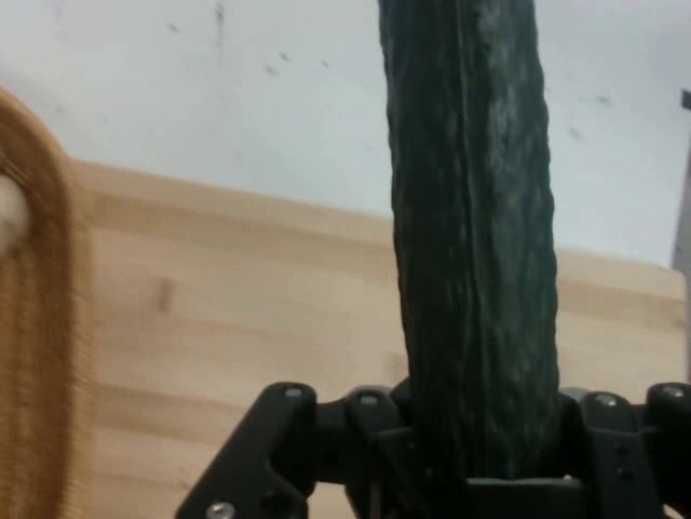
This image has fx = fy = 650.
which one is more distant the cucumber seen at (470, 239) or point (313, 366)
Answer:
point (313, 366)
Find which of the cutting board seen at (239, 325) and point (49, 453) lies farther from the camera.
Answer:
cutting board seen at (239, 325)
Estimate the real-world distance between the cucumber seen at (470, 239) and point (159, 129). Use inches. No need to be exact. Digits only.
Answer:
14
Measure point (588, 315) to the cutting board seen at (239, 325), straight line. Use inches. No need to be exact. Digits only.
Answer:
9
Find the difference in distance from the camera, point (159, 129) versus point (483, 167). Use inches. No need to be exact. Digits only.
Answer:
13
